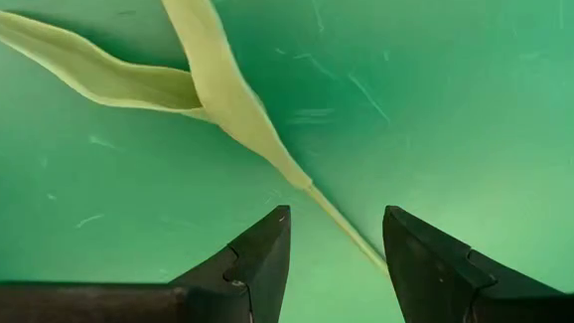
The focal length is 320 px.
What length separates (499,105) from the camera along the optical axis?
0.437ft

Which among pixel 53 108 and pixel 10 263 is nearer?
pixel 53 108

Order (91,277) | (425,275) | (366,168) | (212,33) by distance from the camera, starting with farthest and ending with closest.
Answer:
(91,277), (366,168), (212,33), (425,275)

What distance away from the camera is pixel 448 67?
4.98 inches

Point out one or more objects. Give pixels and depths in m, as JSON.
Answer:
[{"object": "pale green flower stem", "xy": [349, 231], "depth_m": 0.159}]

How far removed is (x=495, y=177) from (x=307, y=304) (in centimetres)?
11.9

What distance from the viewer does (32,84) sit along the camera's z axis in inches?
5.01

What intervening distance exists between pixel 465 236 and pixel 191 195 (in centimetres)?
13.9

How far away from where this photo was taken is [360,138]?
0.456 ft

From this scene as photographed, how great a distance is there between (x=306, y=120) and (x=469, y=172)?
0.081 metres

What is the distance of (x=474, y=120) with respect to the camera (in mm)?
136

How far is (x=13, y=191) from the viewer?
0.481 feet

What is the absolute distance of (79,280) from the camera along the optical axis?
16.9 centimetres

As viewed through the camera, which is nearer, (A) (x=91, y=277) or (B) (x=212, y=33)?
(B) (x=212, y=33)

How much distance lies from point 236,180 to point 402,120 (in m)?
0.077

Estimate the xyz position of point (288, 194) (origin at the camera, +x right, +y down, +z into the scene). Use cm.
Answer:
(0.1, 1.5, 15.0)

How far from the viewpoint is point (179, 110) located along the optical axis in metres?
0.129

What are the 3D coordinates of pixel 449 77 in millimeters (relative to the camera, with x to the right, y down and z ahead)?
(66, -34, 128)
